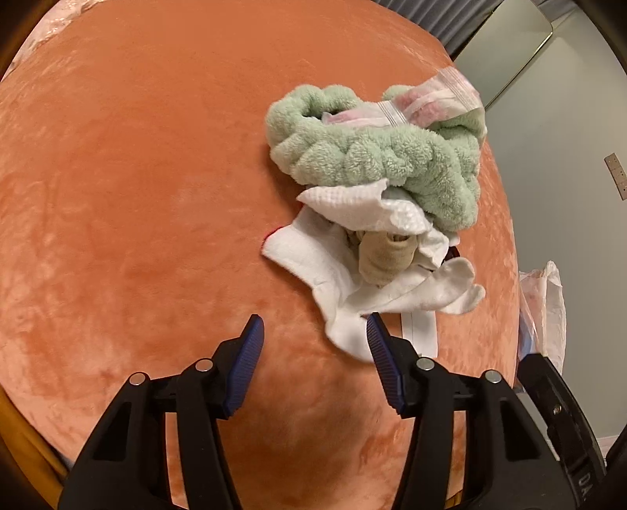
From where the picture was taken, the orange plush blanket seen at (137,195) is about 13.7 centimetres away.
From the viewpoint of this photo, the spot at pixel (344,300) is 14.3 centimetres away.
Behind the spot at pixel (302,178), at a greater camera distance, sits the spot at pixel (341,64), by 13.9 centimetres.
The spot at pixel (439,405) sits 5.3 centimetres from the camera.
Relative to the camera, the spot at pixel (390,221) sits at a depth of 11.0 centimetres.
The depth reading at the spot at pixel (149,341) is 11.4 centimetres.
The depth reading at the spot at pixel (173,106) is 16.8 centimetres.
